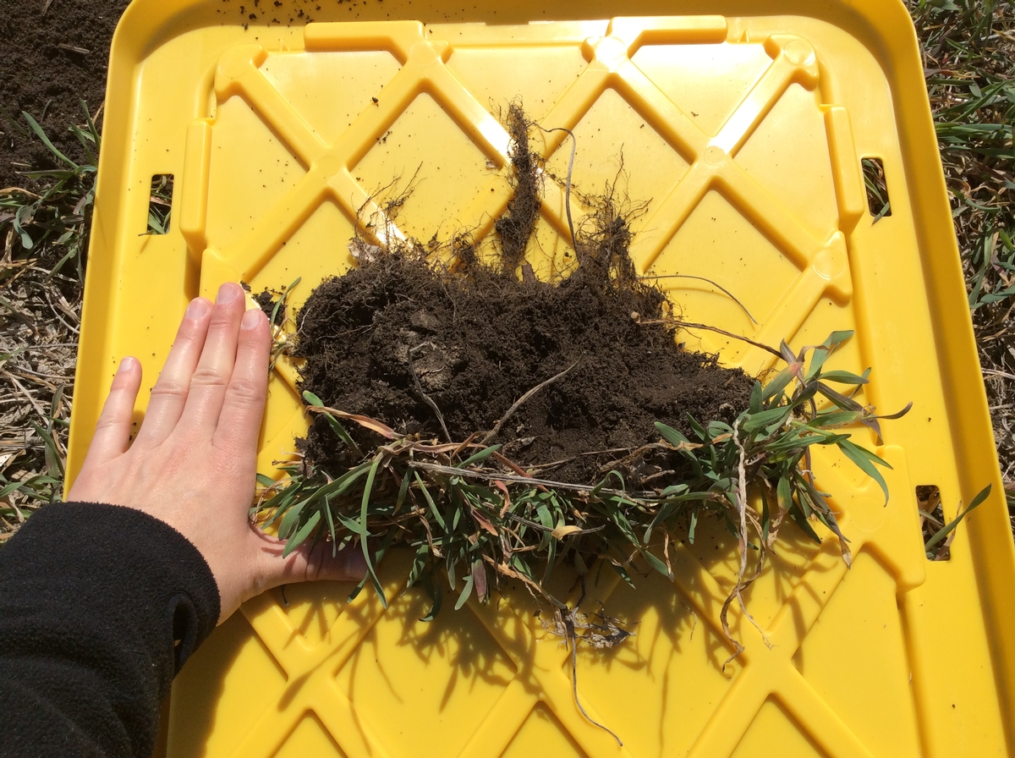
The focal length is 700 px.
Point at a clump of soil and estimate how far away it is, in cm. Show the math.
Location: (511, 350)
Opposite edges: (299, 334), (750, 379)
Apparent span = √((750 − 299)² + (379 − 334)²) = 453 px
Actual span ≈ 24.0 cm
Distance from the camera = focal length × actual span / apparent span = 700 × 24.0 / 453 = 37.1 cm
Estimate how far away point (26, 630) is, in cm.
31.9
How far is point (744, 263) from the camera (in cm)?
41.9
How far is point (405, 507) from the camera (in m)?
0.361
